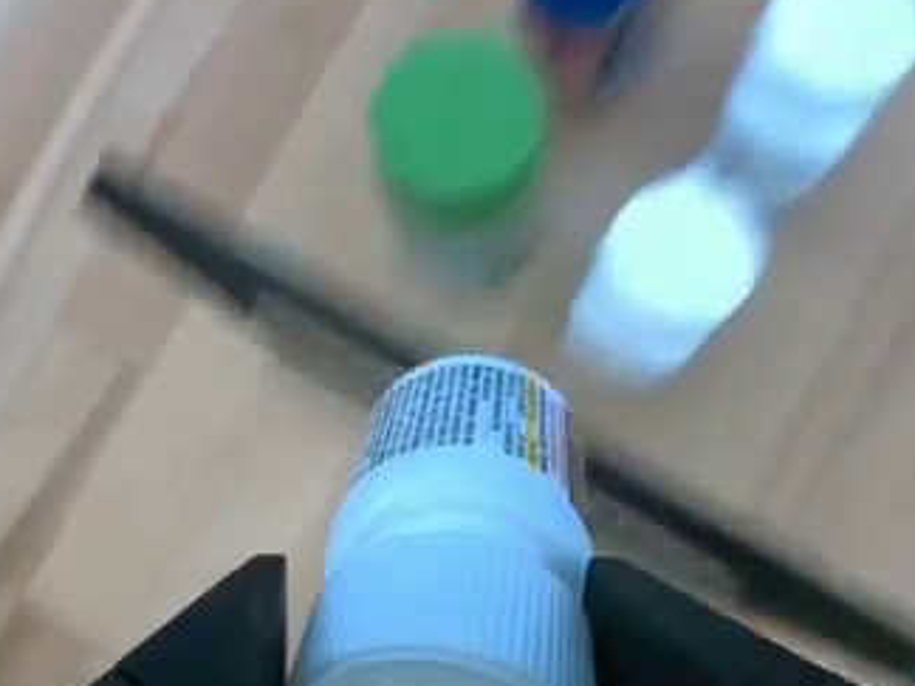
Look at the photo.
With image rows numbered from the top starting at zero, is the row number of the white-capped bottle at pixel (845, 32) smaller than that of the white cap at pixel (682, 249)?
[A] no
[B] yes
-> B
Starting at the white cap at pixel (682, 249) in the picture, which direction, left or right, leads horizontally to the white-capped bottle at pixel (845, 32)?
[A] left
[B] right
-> B
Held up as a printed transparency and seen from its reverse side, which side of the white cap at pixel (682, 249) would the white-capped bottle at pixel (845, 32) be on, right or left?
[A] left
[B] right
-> A
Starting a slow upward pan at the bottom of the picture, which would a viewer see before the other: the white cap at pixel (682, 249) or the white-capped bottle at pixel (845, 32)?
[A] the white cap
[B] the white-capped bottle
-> A
